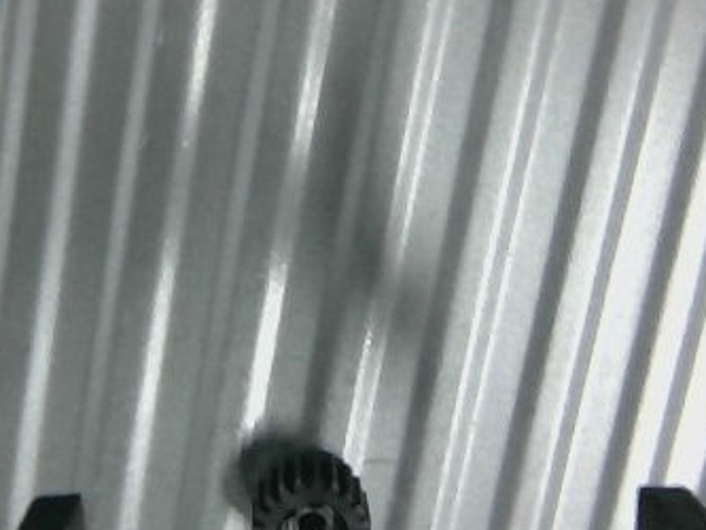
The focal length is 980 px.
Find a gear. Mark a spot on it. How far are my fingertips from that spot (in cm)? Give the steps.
Where the fingertips would meet: at (356, 527), depth ≈ 16.0 cm
Gear: at (312, 520), depth ≈ 17.9 cm
Ahead = object depth - fingertip depth = 17.9 - 16.0 = 1.9 cm
Right of the fingertips ≈ -0.7 cm
Down from the fingertips ≈ 0.6 cm
Straight-line distance = √(ahead² + right² + down²) = √(1.9² + (-0.7)² + 0.6²) = 2.1 cm
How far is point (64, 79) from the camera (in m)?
0.17
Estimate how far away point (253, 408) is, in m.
0.18
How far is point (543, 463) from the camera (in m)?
0.19
